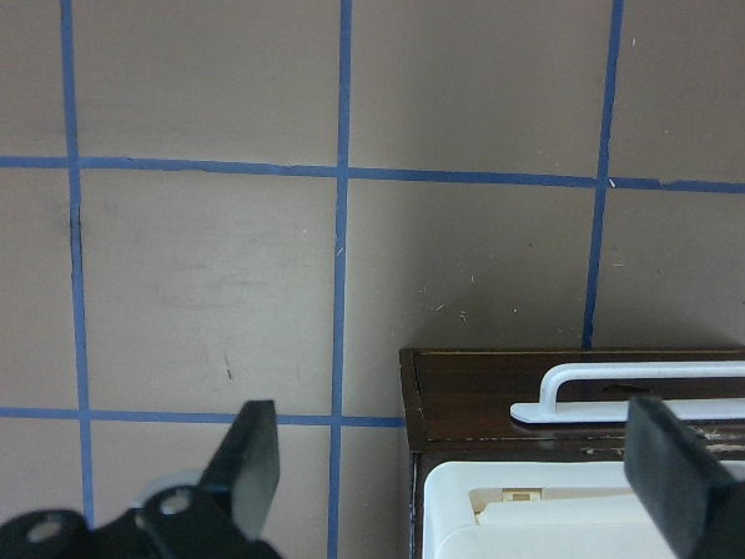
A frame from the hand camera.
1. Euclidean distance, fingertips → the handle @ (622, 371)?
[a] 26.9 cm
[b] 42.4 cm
[a] 26.9 cm
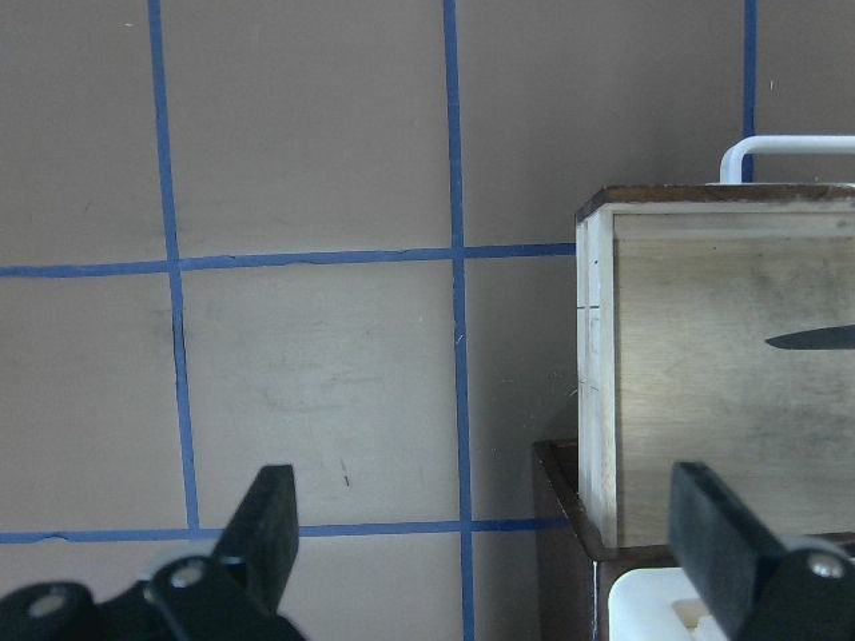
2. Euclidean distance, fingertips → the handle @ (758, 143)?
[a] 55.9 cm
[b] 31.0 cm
[b] 31.0 cm
